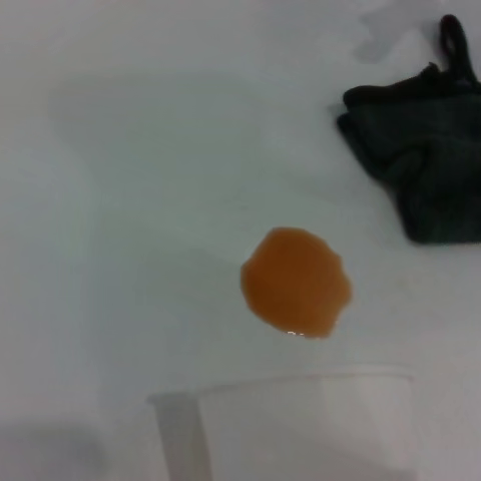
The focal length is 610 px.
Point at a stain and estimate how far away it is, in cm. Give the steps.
Pixel: (295, 285)
Endpoints: (252, 255), (341, 309)
Size in the image = sqrt((341 - 252)^2 + (309 - 255)^2) = 104 px
True size: about 4.5 cm
Depth = focal length * true size / size in the image = 610 * 4.5 / 104 = 26.4 cm
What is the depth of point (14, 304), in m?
0.24
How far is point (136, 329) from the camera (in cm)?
24.7
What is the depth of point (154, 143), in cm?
29.2
